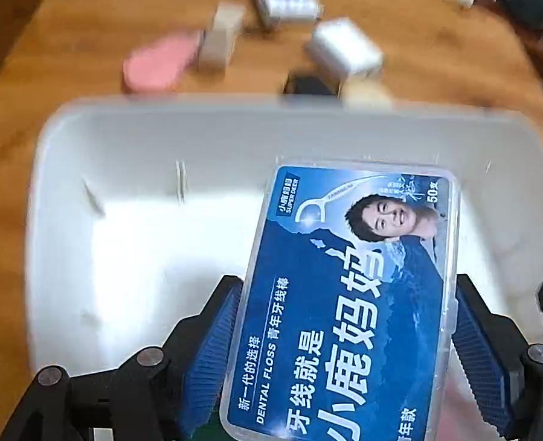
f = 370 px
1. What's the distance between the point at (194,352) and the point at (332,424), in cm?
They're about 4.0 cm apart.
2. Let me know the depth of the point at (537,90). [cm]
About 39.3 cm from the camera.
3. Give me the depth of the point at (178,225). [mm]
Approximately 223 mm.
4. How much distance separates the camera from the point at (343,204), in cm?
About 10.8 cm from the camera.
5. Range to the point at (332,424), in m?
0.085 m or so.
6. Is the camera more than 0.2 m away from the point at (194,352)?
no
